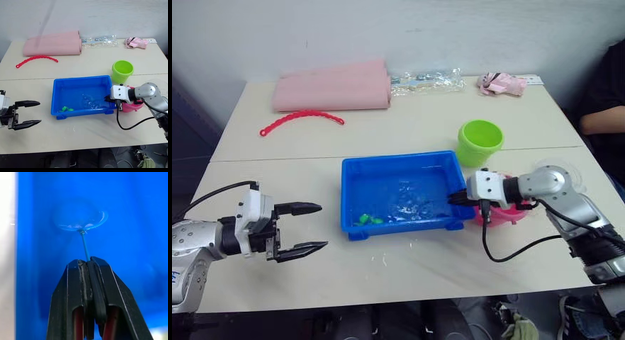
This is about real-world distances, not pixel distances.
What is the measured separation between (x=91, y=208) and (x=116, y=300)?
5.41 inches

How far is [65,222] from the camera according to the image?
0.499 feet

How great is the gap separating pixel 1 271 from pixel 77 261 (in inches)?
4.60

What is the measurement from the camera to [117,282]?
0.065 meters

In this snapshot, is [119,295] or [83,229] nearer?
[119,295]

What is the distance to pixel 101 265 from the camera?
7.5 centimetres

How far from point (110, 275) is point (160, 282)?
5.06 inches

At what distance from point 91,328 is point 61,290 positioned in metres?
0.023

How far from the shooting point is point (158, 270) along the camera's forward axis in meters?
0.172

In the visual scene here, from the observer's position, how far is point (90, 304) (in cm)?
6.1

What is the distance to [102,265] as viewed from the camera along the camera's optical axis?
0.245 ft

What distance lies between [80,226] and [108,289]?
10.7cm

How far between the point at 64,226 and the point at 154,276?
0.123 meters

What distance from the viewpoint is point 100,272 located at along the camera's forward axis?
0.070m

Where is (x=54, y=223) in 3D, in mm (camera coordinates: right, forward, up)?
(-34, 155, 37)

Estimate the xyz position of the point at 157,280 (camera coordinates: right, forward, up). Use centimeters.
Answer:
(8.7, 16.9, -3.0)

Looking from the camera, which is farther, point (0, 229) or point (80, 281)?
point (0, 229)

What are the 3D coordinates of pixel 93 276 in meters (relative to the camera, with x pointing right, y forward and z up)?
(0.005, 0.068, -0.010)

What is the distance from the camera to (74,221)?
0.156 meters

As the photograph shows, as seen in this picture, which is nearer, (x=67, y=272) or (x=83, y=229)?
(x=67, y=272)

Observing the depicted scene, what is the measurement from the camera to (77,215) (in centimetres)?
16.0
